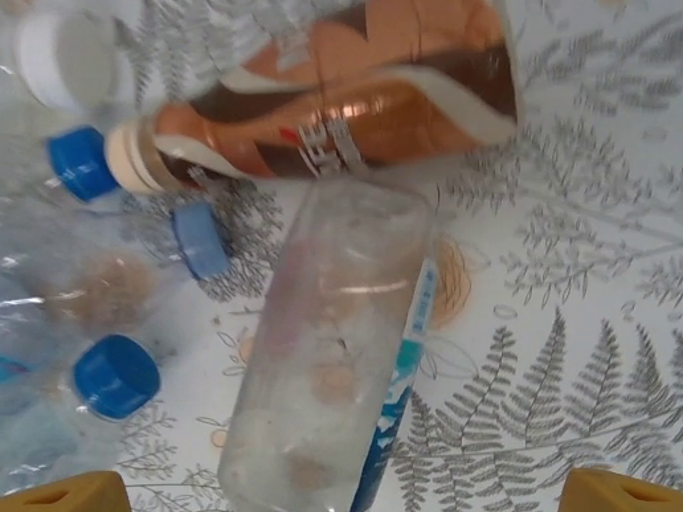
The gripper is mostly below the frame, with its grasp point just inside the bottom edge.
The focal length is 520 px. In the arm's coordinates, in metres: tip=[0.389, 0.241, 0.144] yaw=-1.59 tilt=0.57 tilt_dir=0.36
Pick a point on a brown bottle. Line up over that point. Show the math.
Brown bottle: pixel (400, 78)
Spot straight below the gripper: (405, 421)
Offset right in the image ≈ 0.004 m
Offset up in the image ≈ 0.110 m
Image right, in the arm's axes = (cos(yaw), sin(yaw)) = (cos(-1.59), sin(-1.59)) = (-0.019, -1.000)
Image up, in the arm's axes = (-sin(yaw), cos(yaw)) = (1.000, -0.019)
Move = offset right × image right + offset up × image up = 0.004 × (-0.019, -1.000) + 0.110 × (1.000, -0.019) = (0.110, -0.006) m
New position = tip + move = (0.389, 0.241) + (0.110, -0.006) = (0.499, 0.235) m
Length of the move = √(0.110² + (-0.006)²) = 0.110 m
Lined up to begin with (within 0.02 m)? 0.110 ≥ 0.02, so no
